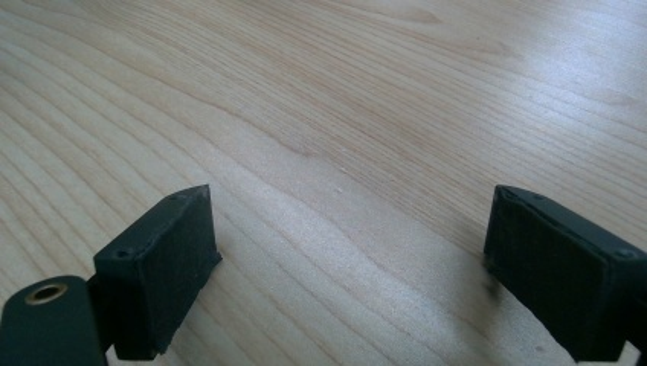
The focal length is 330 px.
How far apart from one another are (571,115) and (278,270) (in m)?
0.123

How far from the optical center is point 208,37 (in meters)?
0.147

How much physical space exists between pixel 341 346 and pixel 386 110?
0.274 feet

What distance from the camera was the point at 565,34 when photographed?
148mm

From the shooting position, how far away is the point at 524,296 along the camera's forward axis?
0.245ft

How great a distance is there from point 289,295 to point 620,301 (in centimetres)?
7.2

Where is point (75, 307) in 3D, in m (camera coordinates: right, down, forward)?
(-0.040, 0.020, 0.053)

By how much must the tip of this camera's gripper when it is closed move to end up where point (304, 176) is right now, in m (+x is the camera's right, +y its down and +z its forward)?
(-0.015, -0.009, 0.000)

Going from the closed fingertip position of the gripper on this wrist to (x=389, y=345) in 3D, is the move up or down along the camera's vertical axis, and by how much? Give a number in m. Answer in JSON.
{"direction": "down", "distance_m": 0.037}

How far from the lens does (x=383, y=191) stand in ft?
0.361

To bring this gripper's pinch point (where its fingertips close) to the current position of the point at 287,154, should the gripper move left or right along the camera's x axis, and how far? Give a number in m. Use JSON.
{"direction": "left", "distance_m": 0.021}

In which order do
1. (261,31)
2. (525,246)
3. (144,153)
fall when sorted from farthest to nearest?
(261,31) → (144,153) → (525,246)

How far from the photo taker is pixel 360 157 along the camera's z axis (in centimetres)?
11.6

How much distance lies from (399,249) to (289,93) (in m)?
0.073

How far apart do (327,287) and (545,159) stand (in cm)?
8.9

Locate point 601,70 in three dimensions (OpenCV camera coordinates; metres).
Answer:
(0.116, -0.047, 0.137)

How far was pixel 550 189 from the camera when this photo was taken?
0.362 ft

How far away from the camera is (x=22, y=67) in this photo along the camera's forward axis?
0.138 meters

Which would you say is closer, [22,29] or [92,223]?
[92,223]

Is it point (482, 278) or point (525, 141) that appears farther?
point (525, 141)

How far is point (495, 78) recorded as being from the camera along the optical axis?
0.135 meters

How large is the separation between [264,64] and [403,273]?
0.099m

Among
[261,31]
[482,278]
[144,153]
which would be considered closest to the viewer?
[482,278]

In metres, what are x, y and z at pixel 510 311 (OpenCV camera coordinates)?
(0.052, 0.036, 0.092)

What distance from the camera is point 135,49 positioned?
0.470ft

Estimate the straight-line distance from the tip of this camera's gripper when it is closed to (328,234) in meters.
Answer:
0.015

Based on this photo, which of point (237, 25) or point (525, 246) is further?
point (237, 25)
